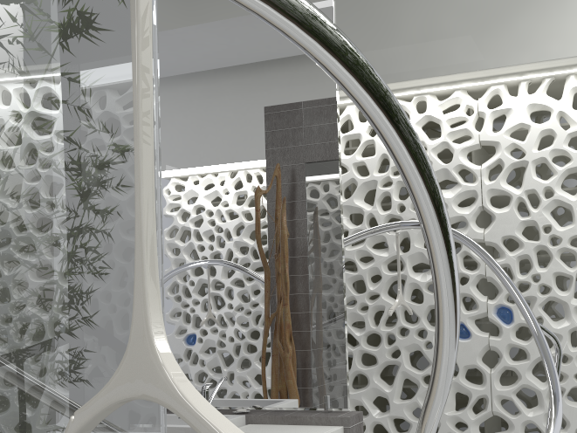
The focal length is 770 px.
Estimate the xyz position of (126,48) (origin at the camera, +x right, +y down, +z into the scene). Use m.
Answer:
(-0.43, -0.44, 2.10)

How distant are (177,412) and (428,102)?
5.37 meters

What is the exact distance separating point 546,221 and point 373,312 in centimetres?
146

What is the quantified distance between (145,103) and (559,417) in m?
3.38

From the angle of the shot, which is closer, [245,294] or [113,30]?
[113,30]

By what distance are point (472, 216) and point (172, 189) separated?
2.54m

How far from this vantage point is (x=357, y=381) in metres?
6.42

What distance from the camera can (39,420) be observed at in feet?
5.50

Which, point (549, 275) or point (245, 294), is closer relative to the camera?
point (245, 294)

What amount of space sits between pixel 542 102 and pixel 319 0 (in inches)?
71.8

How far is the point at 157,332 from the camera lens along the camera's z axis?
0.84 metres

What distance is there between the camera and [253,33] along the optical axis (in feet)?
13.1

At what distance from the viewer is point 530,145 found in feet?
18.3

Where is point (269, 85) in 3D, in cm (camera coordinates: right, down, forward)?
(-9, -65, 393)

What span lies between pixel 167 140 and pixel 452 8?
8.16ft

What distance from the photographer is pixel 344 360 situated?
363 cm

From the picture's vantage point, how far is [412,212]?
19.3ft

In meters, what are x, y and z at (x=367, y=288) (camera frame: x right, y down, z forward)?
(0.62, 0.56, 5.95)

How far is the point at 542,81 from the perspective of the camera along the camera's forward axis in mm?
5627

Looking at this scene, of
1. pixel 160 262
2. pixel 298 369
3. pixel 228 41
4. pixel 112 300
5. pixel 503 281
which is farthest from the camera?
pixel 503 281

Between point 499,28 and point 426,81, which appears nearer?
point 499,28

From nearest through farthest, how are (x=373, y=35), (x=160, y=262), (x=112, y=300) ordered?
1. (x=112, y=300)
2. (x=160, y=262)
3. (x=373, y=35)

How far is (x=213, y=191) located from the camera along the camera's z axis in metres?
4.00
